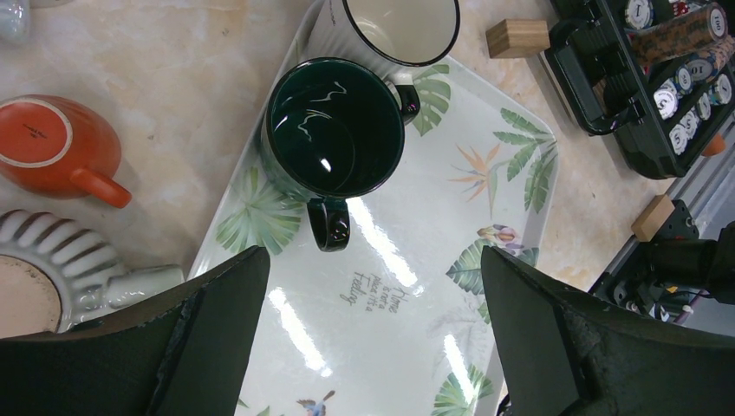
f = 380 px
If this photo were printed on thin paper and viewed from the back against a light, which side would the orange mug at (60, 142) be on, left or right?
right
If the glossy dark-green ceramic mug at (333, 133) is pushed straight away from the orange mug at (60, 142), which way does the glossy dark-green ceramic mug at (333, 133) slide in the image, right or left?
right
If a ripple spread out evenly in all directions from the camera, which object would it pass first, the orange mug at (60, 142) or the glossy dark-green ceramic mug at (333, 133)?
the orange mug
